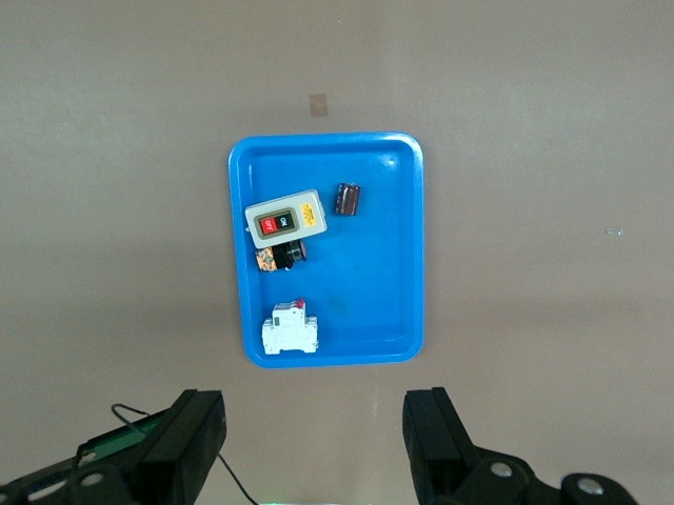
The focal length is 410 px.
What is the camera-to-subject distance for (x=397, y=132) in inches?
21.72

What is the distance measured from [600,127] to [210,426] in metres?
0.643

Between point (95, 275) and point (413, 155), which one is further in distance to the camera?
point (95, 275)

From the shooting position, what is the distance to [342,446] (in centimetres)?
67.1

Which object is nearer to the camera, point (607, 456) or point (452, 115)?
point (452, 115)

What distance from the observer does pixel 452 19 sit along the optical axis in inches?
21.49

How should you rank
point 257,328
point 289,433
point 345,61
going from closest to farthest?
point 345,61
point 257,328
point 289,433

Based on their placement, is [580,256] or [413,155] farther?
[580,256]

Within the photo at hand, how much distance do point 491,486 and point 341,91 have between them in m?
0.530

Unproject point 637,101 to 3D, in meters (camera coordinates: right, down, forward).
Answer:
(0.421, -0.221, 0.573)

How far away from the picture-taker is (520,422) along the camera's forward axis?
0.671 meters

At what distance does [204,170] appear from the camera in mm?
577

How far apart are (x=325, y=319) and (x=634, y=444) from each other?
1.865 feet

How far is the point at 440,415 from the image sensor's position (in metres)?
0.177

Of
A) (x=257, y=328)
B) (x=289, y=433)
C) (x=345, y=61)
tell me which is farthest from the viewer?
(x=289, y=433)

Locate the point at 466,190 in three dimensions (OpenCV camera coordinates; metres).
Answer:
(0.183, -0.096, 0.593)

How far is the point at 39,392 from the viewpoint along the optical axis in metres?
0.637

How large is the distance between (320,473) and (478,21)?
2.393 ft

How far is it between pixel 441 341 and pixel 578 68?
17.21 inches

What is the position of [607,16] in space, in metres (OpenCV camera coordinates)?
(0.362, -0.327, 0.550)

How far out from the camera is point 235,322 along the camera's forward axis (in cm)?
62.3

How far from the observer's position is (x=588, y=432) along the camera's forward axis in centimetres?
67.9

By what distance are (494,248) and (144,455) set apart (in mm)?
558
